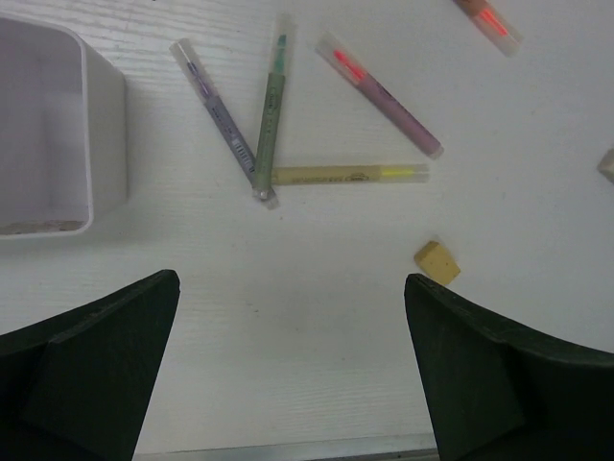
In this image, the white box at pixel (62, 93) sits on the gripper's left.
The axial distance from the jaws to the yellow pen at pixel (361, 173) is 128 mm.
Seen from the camera, the white box at pixel (62, 93) lies at a depth of 225 mm.
For alignment with the purple pen at pixel (331, 50), the direction of travel is right.
For the fingertips to be even with the grey-green pen at pixel (271, 112), the arm must advance 138 mm.
Horizontally, the grey-green pen at pixel (271, 112) is offset from the gripper to the left.
